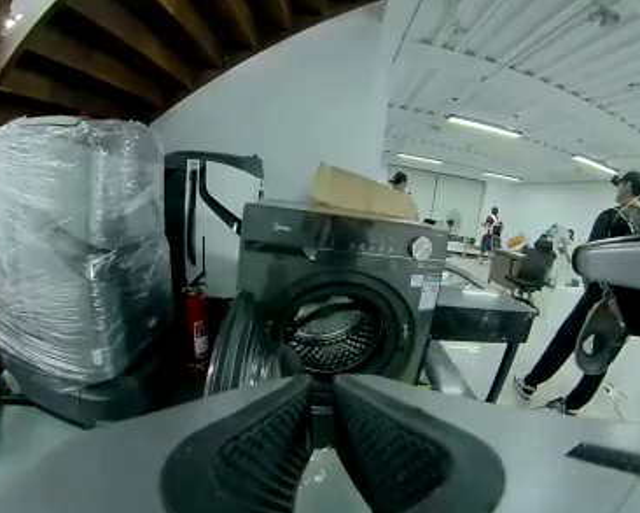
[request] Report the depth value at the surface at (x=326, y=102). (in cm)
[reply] Approximately 168.1 centimeters.
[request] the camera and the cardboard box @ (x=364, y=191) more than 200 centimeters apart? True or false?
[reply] False.
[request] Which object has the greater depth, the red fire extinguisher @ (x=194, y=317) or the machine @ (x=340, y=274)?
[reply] The red fire extinguisher is more distant.
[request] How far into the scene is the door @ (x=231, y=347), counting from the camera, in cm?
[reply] Approximately 32.8 centimeters.
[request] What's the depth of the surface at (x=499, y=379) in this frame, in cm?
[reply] Around 101.5 centimeters.
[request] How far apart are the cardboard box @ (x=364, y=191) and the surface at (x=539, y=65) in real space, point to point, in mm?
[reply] Just about 2565 millimeters.
